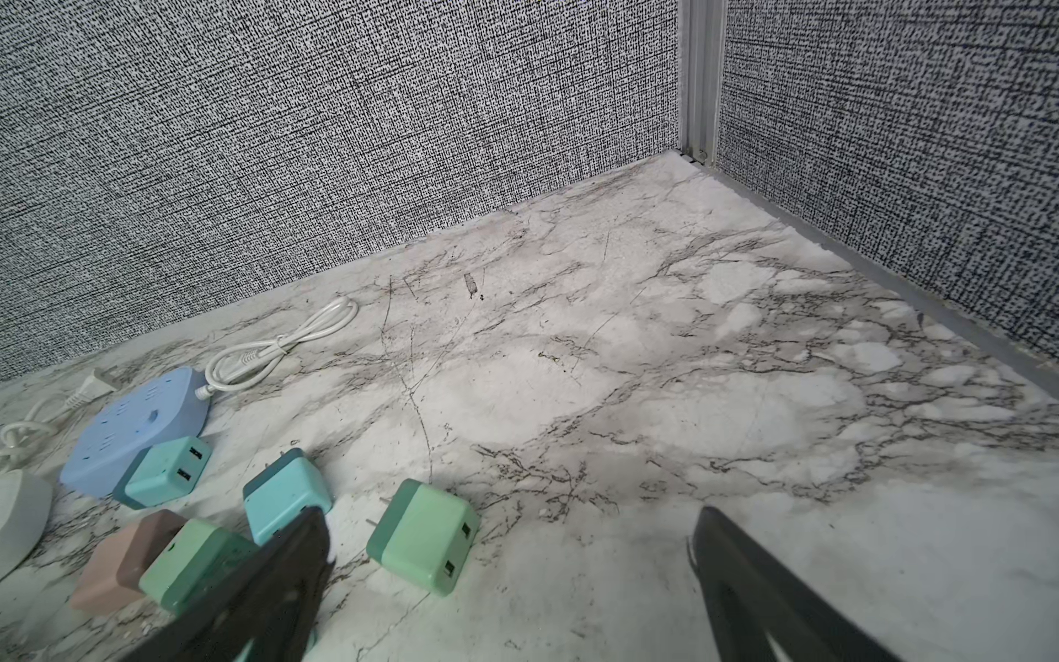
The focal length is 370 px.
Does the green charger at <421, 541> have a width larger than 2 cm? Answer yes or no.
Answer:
Yes
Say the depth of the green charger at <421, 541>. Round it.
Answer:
About 19 cm
